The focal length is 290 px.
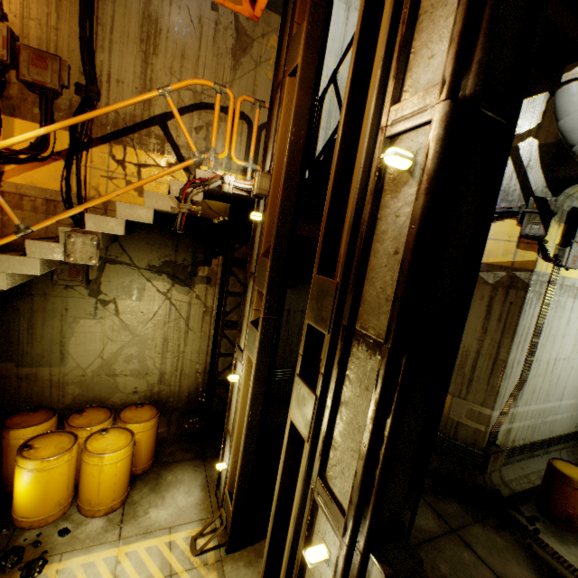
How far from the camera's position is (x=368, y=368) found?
2.13 metres

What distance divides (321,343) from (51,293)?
19.3ft

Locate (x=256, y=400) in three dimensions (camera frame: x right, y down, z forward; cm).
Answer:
(-48, 167, 433)

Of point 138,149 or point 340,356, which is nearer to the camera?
point 340,356

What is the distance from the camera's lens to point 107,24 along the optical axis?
17.5ft

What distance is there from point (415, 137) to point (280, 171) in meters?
2.61

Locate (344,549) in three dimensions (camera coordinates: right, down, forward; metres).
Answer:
(0.40, 1.90, 2.10)

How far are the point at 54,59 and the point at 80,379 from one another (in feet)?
20.1

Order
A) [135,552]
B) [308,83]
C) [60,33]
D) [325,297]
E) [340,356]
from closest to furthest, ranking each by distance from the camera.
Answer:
[340,356] → [325,297] → [308,83] → [135,552] → [60,33]

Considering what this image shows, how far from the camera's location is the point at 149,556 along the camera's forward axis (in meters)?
4.48

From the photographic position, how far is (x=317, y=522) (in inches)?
100

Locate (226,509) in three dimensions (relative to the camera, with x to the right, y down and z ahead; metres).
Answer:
(-1.05, 3.68, 4.82)

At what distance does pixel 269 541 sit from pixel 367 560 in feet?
5.52

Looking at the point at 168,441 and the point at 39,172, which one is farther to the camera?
the point at 168,441

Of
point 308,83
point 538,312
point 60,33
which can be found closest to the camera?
point 308,83

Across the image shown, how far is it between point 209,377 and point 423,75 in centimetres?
722

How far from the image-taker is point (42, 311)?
5801 mm

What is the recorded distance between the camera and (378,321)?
6.79 ft

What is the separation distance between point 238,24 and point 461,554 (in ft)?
37.3

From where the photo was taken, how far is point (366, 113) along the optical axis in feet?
8.40

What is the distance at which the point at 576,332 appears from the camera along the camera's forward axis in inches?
297

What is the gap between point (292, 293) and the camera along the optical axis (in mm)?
7922
